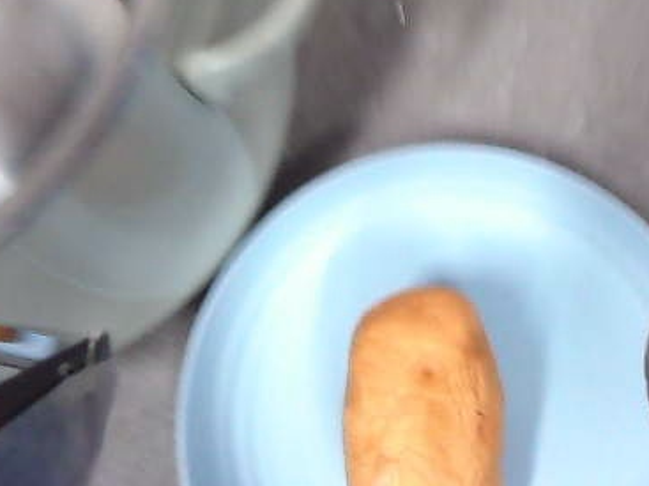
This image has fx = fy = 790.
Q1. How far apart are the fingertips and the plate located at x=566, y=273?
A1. 0.191 m away.

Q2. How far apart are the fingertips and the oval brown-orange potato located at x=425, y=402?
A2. 0.132 m away.

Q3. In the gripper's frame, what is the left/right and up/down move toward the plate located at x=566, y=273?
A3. The gripper should go 0.071 m to the right and 0.066 m down.

